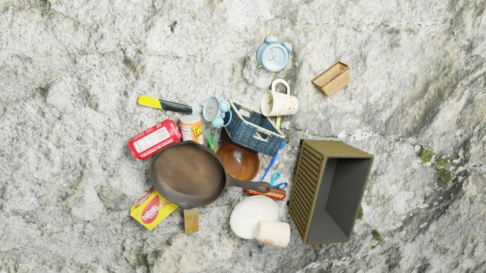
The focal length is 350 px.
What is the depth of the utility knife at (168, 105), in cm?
102.1
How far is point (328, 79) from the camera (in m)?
1.092
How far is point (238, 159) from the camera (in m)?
1.082
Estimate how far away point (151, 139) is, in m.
0.982
